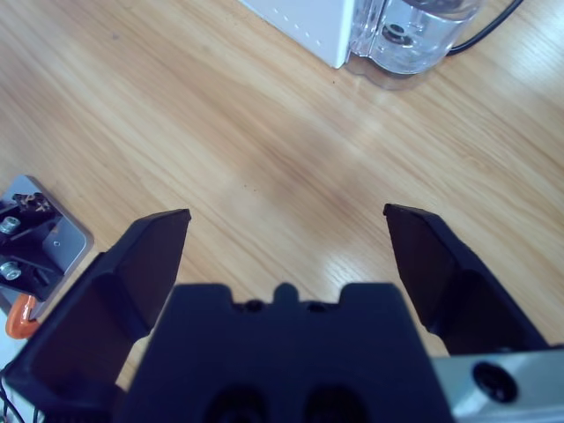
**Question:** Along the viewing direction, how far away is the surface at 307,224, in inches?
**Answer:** about 9.4 inches

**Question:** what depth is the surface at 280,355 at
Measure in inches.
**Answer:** about 1.8 inches

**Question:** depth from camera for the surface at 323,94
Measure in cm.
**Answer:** about 23.9 centimeters

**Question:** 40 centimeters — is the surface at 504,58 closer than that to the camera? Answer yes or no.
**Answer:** yes

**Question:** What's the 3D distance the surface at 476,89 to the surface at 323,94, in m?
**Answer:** about 0.132 meters

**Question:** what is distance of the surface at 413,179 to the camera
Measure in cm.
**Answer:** about 22.9 centimeters

